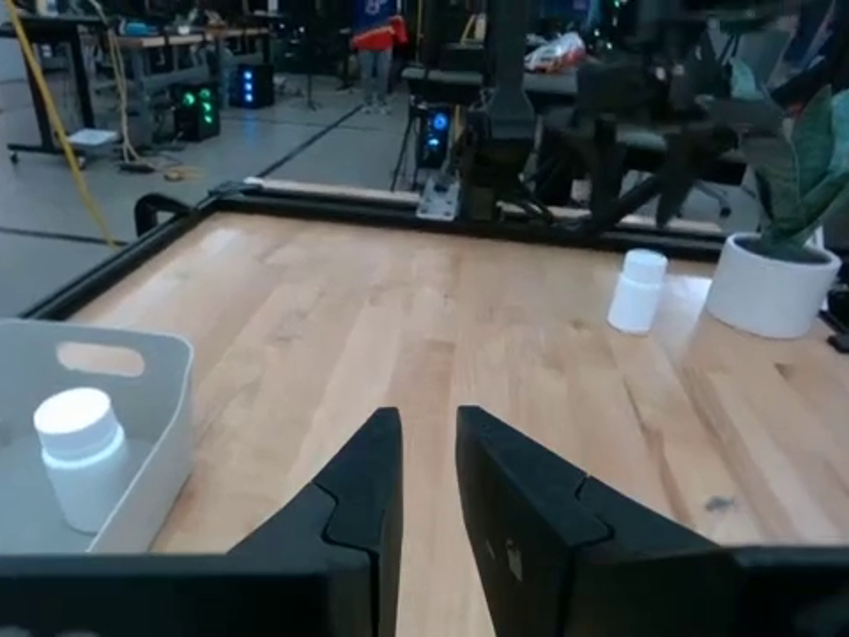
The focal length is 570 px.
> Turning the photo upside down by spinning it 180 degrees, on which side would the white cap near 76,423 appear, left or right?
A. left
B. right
B.
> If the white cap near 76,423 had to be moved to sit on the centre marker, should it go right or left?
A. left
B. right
B.
